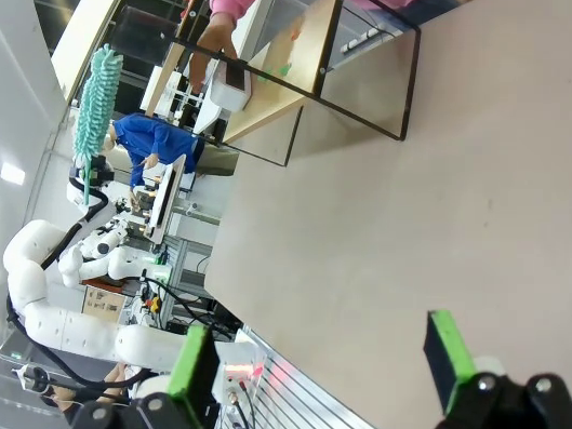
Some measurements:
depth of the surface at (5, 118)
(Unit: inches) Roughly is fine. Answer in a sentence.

Seen from the camera, the surface at (5, 118) lies at a depth of 115 inches.

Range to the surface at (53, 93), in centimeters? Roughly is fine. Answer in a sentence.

The distance from the camera to the surface at (53, 93) is 401 centimeters.

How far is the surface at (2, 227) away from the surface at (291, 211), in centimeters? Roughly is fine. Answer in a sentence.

The straight-line distance between the surface at (2, 227) and the surface at (291, 211) is 444 centimeters.

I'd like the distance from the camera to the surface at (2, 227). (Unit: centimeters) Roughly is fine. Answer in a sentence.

The surface at (2, 227) appears at a camera distance of 376 centimeters.

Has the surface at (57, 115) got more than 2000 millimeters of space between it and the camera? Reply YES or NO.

YES

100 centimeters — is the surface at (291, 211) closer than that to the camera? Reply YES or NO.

YES

